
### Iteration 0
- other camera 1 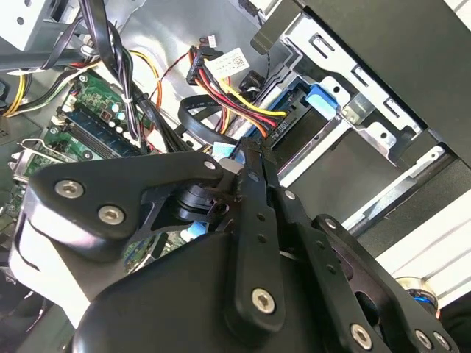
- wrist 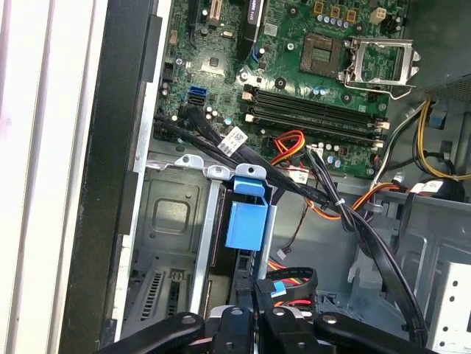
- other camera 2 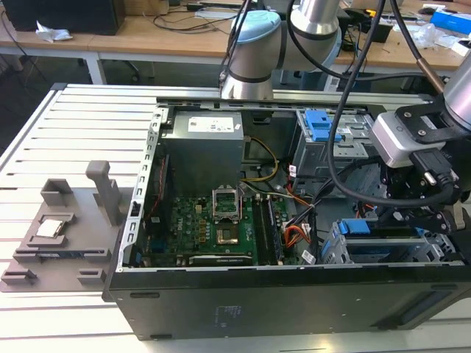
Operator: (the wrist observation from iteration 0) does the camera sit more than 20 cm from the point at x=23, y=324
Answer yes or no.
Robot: Yes.
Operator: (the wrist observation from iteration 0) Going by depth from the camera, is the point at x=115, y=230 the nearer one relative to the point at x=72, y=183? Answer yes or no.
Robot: Yes.

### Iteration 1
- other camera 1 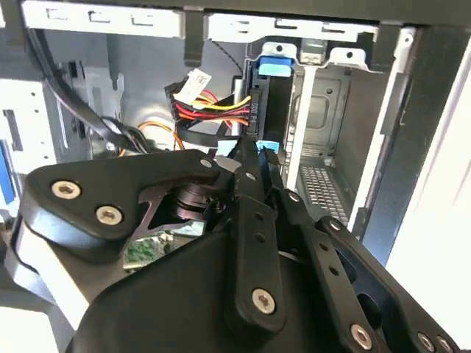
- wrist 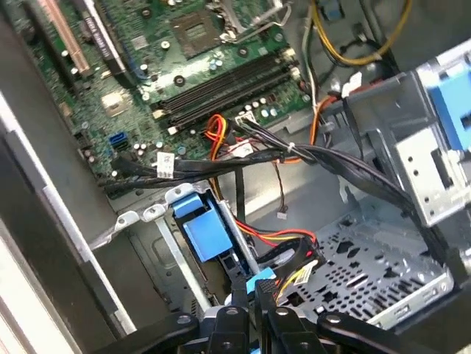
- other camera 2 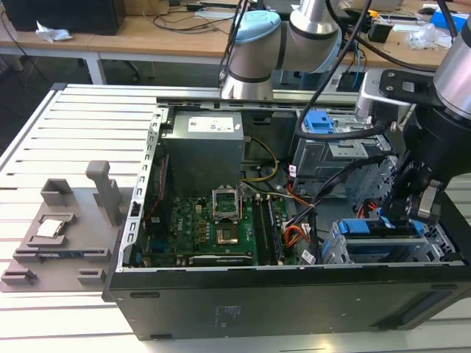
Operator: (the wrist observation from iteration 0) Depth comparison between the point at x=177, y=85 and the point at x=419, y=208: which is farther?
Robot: The point at x=177, y=85.
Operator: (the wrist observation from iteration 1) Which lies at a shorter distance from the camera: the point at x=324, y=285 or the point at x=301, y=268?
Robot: The point at x=301, y=268.
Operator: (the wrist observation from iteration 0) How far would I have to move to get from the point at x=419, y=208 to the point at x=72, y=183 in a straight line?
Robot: ~33.2 cm.
